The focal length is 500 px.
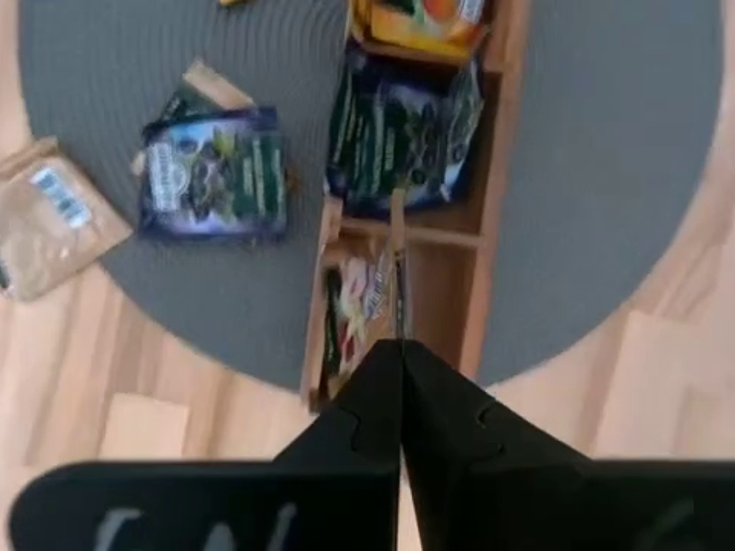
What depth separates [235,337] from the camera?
26.4cm

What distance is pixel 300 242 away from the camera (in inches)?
10.36

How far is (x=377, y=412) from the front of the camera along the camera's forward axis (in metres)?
0.071

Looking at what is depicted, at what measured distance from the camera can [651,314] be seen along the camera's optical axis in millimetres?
287

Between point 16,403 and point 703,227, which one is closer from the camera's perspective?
point 16,403

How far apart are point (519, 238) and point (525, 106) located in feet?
0.232

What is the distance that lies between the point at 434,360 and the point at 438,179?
144 mm

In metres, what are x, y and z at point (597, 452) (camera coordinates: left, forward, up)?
(-0.134, 0.290, -0.103)

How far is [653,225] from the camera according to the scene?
28.1cm

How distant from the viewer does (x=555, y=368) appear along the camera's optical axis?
0.284 meters

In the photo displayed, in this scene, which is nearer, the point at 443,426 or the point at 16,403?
the point at 443,426

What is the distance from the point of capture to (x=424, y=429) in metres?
0.078

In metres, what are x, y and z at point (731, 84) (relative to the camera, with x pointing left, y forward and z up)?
(-0.203, 0.280, 0.106)

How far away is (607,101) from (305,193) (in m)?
0.172

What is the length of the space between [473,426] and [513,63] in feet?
0.644

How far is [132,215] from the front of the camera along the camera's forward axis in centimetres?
25.3

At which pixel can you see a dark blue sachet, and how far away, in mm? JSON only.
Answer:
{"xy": [405, 130], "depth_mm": 219}

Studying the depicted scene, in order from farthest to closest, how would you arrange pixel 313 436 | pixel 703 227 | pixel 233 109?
pixel 703 227 → pixel 233 109 → pixel 313 436
